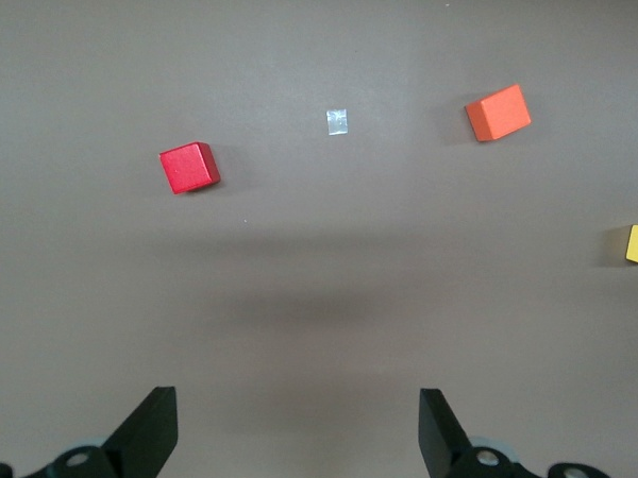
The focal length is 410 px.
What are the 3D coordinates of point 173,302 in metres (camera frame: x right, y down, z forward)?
(-0.196, 0.086, 0.559)

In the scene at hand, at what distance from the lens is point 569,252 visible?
0.564 meters

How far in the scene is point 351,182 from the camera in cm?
53.4

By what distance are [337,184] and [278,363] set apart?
0.266 metres

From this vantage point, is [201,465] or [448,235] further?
[201,465]

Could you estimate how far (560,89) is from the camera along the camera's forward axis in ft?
1.703

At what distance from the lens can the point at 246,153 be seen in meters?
0.523

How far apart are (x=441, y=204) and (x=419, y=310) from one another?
0.151 meters

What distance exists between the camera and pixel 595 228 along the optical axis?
1.831 feet

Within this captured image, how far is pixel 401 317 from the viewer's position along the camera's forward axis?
22.61 inches

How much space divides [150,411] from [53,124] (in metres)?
0.505

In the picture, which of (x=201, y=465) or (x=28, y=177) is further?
(x=201, y=465)

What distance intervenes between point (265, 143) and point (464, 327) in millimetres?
373

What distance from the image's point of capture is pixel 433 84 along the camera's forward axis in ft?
1.682

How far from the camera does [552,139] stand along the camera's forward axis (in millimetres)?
531

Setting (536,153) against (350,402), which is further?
(350,402)

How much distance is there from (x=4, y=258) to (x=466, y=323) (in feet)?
2.059

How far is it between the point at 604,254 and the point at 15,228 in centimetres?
79.2

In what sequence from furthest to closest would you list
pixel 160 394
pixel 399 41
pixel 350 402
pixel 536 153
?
pixel 350 402, pixel 536 153, pixel 399 41, pixel 160 394

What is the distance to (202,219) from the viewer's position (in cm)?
53.8

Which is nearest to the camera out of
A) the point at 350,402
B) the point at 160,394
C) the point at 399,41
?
the point at 160,394

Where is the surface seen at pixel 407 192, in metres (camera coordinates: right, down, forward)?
(0.116, -0.061, 0.539)

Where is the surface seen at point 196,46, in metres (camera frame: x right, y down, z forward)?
(-0.147, -0.231, 0.495)
